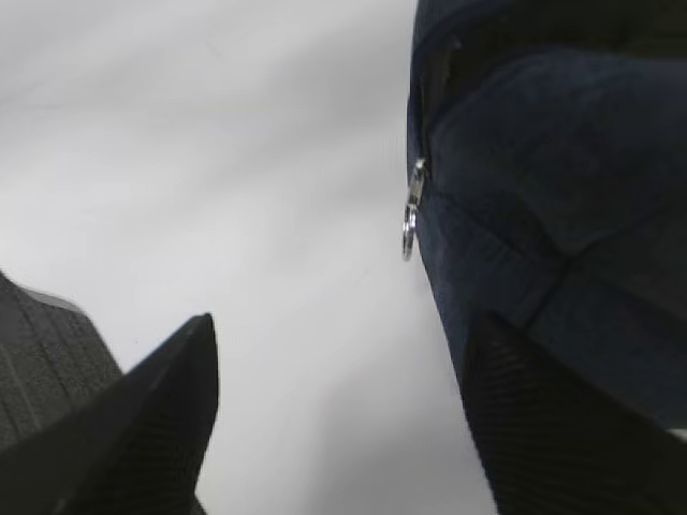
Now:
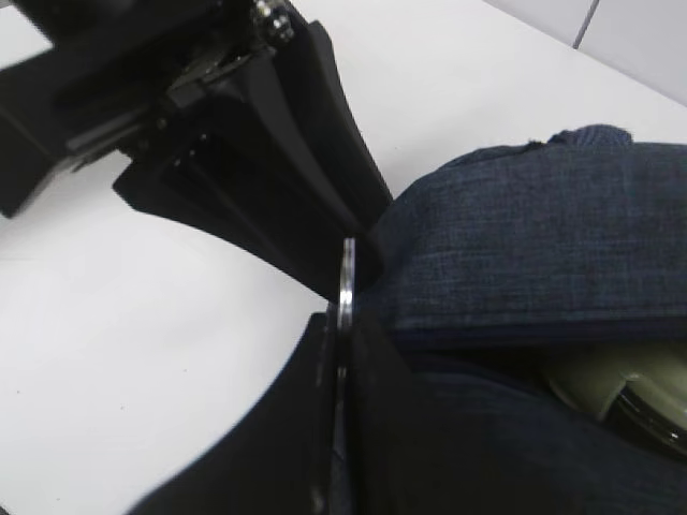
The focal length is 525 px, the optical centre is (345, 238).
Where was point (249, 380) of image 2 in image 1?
[297, 195]
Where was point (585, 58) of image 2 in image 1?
out of view
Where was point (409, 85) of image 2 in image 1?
out of view
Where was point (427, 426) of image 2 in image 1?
on the gripper
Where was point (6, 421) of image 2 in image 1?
[55, 236]
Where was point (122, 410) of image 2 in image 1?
[169, 225]
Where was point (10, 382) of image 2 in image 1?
[57, 204]
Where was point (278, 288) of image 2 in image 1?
[324, 112]
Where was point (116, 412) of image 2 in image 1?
[163, 226]
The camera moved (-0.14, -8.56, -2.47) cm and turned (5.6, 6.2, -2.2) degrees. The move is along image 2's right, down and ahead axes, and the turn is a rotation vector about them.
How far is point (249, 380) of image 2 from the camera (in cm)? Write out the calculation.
In image 1: (297, 195)
Lens distortion: small
With the camera's turn undone = (297, 195) rotated by (-5.6, -6.2, 2.2) degrees = (240, 243)
Disparity in y = 243 - 380 = -137 px
Pixels from centre = 243 - 238 = 5 px
Depth = (focal length · move down - pixels from centre · move ahead) / disparity = (525 · (-8.56) - 5 · (-2.47)) / (-137) = (-4494 - (-12.35)) / (-137) = -4481.65 / (-137) = 32.7 cm
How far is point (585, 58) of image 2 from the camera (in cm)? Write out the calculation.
In image 1: out of view, so can't triangulate
Depth ≈ 56.7 cm
